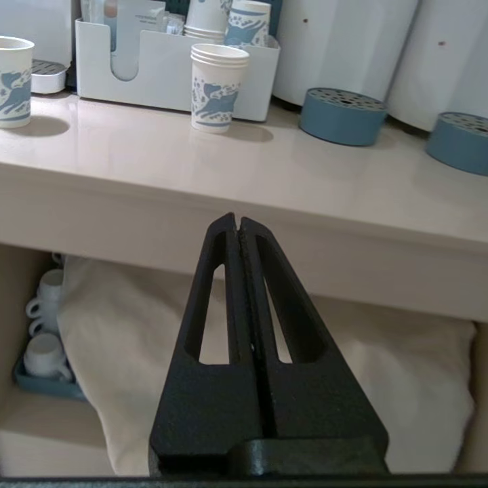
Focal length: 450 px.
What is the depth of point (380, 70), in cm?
68.5
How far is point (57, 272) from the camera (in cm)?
80.3
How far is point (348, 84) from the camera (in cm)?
68.7
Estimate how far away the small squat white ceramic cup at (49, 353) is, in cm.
77.7
